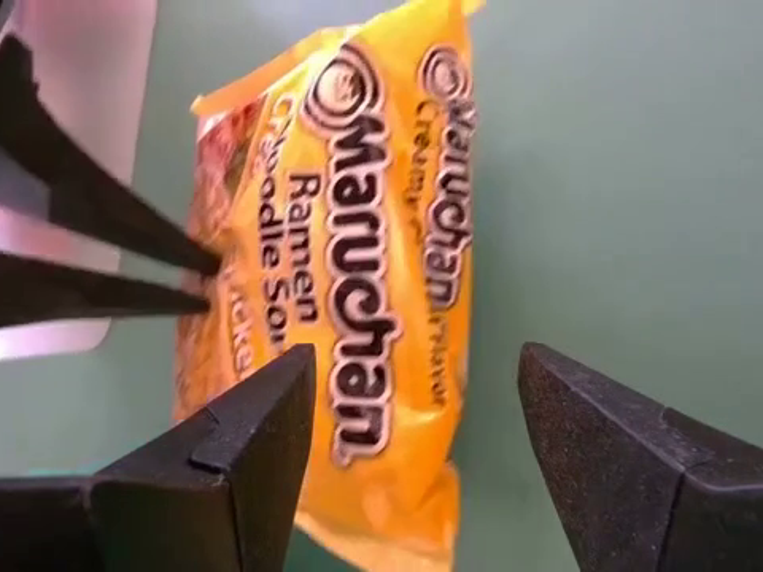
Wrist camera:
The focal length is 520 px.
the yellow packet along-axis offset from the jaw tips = 2.2cm
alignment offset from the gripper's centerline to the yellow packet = 2.1cm left, then 2.9cm up
